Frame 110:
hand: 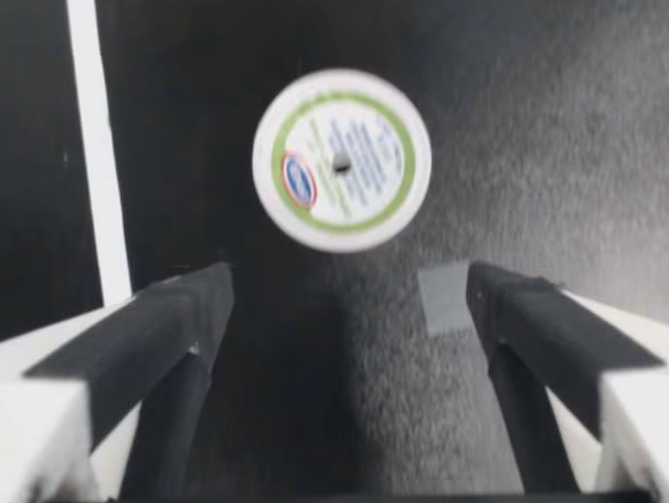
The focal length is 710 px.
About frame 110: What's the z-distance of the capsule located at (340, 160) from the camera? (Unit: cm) 19.6
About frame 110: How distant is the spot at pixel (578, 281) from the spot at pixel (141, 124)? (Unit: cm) 15.1
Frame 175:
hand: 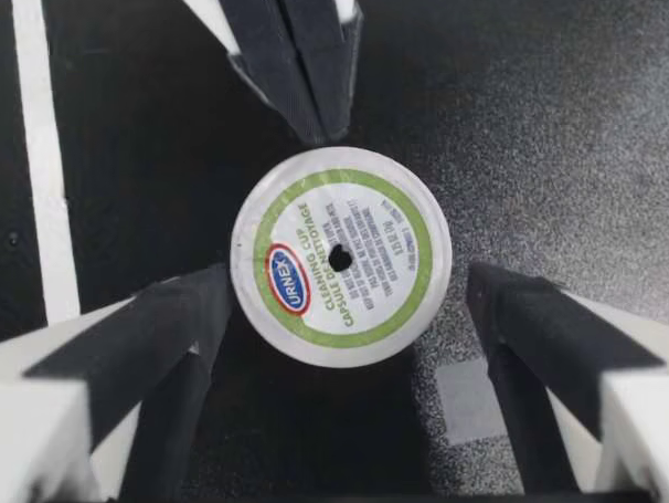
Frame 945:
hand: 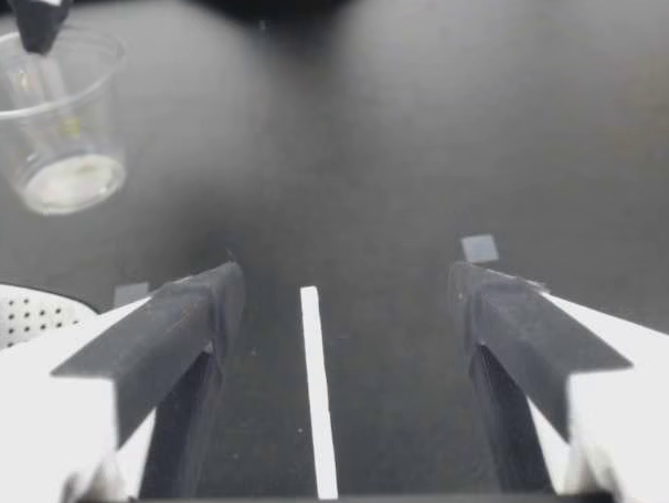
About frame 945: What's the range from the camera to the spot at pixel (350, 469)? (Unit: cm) 35.0
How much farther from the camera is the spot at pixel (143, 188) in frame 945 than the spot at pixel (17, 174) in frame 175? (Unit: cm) 26.4
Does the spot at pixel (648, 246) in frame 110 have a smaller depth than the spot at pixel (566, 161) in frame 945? yes
